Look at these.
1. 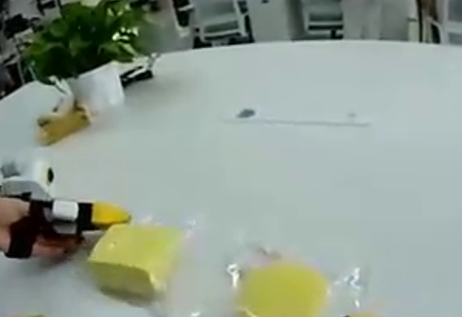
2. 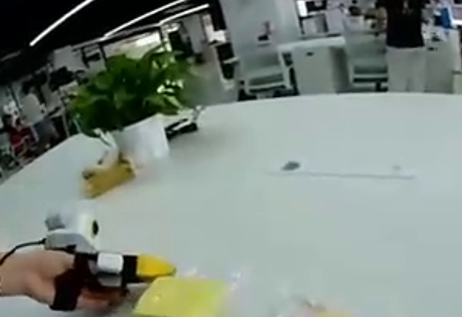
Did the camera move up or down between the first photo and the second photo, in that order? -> up
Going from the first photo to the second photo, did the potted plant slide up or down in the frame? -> down
